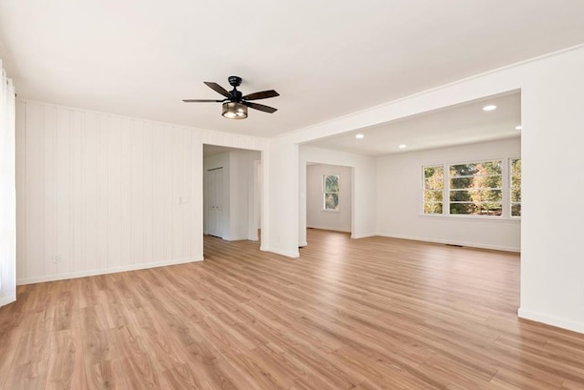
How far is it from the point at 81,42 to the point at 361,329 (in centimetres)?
361

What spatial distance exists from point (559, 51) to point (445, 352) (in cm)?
290

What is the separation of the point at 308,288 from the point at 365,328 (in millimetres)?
1281

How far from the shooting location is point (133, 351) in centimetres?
230

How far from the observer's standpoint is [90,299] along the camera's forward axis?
3462mm

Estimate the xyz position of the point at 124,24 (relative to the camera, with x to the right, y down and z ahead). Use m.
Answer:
(-1.31, -1.33, 2.22)

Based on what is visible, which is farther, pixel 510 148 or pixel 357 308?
pixel 510 148

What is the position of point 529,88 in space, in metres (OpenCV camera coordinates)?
(2.38, -1.07, 2.82)

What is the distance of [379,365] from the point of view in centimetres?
209

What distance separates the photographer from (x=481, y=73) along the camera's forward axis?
3.06 meters

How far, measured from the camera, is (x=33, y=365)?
2107mm

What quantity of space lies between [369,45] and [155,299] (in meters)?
3.64

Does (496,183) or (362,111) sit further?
(496,183)

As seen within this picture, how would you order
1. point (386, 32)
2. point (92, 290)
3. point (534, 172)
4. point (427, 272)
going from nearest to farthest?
1. point (386, 32)
2. point (534, 172)
3. point (92, 290)
4. point (427, 272)

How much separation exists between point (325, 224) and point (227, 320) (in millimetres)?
8029

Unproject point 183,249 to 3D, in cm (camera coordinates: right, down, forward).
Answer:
(-207, 104, 544)

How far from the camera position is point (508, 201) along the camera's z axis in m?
6.62

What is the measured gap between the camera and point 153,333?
8.56 feet

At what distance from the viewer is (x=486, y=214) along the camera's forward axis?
699 centimetres

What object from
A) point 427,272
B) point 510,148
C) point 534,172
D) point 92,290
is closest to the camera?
point 534,172

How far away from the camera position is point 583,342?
2371mm

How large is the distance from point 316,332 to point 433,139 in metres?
5.60

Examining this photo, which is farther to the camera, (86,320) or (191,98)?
(191,98)
